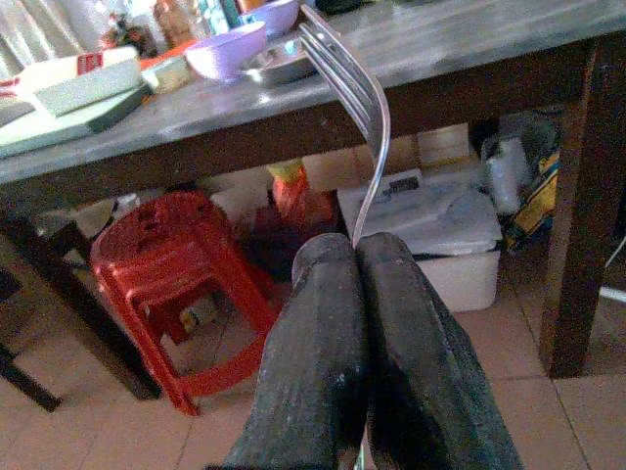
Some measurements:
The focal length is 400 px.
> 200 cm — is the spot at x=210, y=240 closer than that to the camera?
yes
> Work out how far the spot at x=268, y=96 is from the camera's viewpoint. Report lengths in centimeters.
51 cm
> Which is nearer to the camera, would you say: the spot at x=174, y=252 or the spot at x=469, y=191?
the spot at x=174, y=252
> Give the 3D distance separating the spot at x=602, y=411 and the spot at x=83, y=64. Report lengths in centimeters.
118 cm
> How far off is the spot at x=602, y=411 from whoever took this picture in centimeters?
76 cm
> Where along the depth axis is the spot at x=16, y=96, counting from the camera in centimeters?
72 cm
